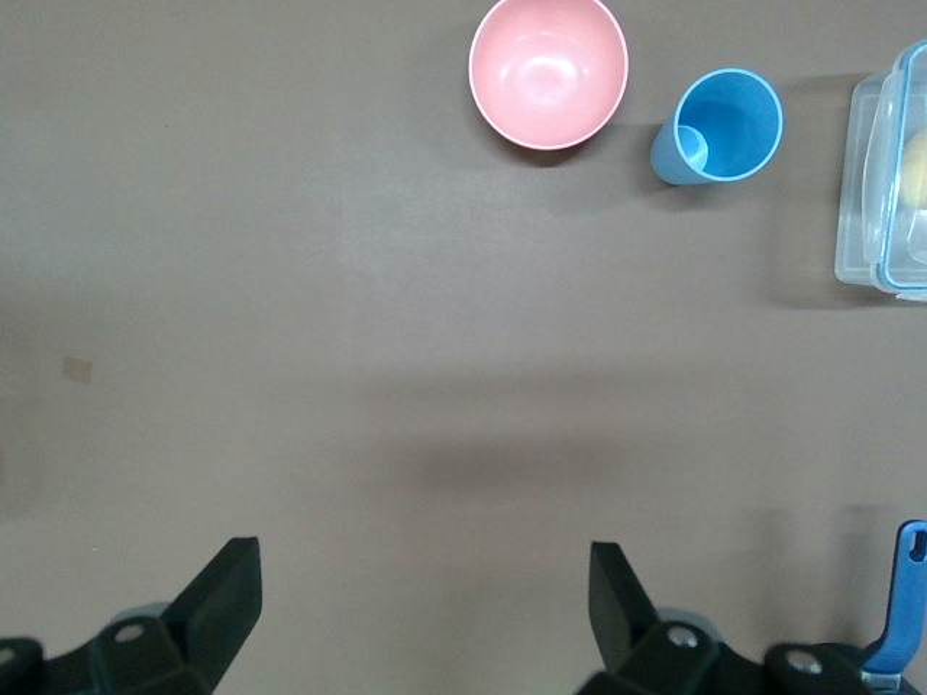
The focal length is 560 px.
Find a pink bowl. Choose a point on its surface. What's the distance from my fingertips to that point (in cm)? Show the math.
Where the fingertips would meet: at (430, 553), depth ~ 16.4 cm
Pink bowl: at (546, 71), depth ~ 50.9 cm
Ahead = object depth - fingertip depth = 50.9 - 16.4 = 34.5 cm
Right of the fingertips ~ 8.3 cm
Down from the fingertips ~ -31.4 cm
Distance = sqrt(ahead**2 + right**2 + down**2) = sqrt(34.5**2 + 8.3**2 + (-31.4)**2) = 47.4 cm
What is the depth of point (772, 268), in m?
0.542
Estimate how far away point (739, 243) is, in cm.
54.0
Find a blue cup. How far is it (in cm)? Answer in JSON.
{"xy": [717, 129], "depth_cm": 49.8}
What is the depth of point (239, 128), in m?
0.535
